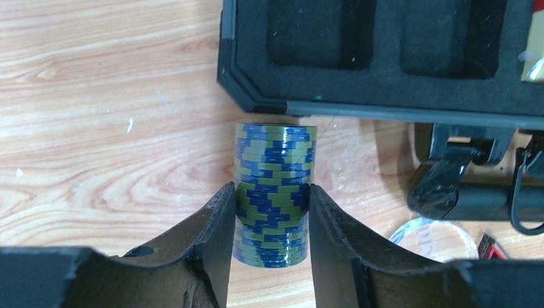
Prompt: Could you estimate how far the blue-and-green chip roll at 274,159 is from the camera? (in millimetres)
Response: Estimated at 135mm.

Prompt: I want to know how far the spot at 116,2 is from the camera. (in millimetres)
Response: It's about 158mm away.

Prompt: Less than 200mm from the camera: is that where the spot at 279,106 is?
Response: Yes

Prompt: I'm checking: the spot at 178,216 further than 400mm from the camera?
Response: No

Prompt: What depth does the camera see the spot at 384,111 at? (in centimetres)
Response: It's about 12.2cm away.

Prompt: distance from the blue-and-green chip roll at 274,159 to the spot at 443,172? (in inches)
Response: Close to 3.2in.

